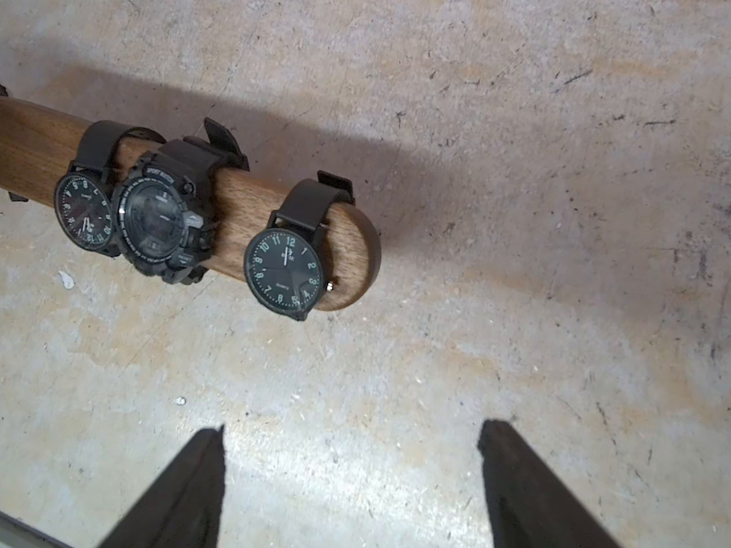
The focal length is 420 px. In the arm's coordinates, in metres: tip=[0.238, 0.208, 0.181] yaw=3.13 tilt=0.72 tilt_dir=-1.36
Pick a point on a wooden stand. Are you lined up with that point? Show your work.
Wooden stand: at (21, 139)
Where the gripper would land if it went straight down: (401, 378)
Offset right in the picture ≈ -0.199 m
Offset up in the picture ≈ 0.121 m
Picture right, in the arm's axes = (cos(yaw), sin(yaw)) = (cos(3.13), sin(3.13)) = (-1.000, 0.012)
Picture up, in the arm's axes = (-sin(yaw), cos(yaw)) = (-0.012, -1.000)
Move = offset right × picture right + offset up × picture up = -0.199 × (-1.000, 0.012) + 0.121 × (-0.012, -1.000) = (0.198, -0.123) m
New position = tip + move = (0.238, 0.208) + (0.198, -0.123) = (0.436, 0.085) m
Distance to move = √(0.198² + (-0.123)²) = 0.233 m
Lined up (within 0.02 m)? 0.233 ≥ 0.02, so no
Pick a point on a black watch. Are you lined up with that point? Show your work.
Black watch: at (165, 210)
Where the gripper would land if it went straight down: (401, 378)
Offset right in the picture ≈ -0.101 m
Offset up in the picture ≈ 0.077 m
Picture right, in the arm's axes = (cos(yaw), sin(yaw)) = (cos(3.13), sin(3.13)) = (-1.000, 0.012)
Picture up, in the arm's axes = (-sin(yaw), cos(yaw)) = (-0.012, -1.000)
Move = offset right × picture right + offset up × picture up = -0.101 × (-1.000, 0.012) + 0.077 × (-0.012, -1.000) = (0.100, -0.078) m
New position = tip + move = (0.238, 0.208) + (0.100, -0.078) = (0.338, 0.130) m
Distance to move = √(0.100² + (-0.078)²) = 0.127 m
Lined up (within 0.02 m)? 0.127 ≥ 0.02, so no
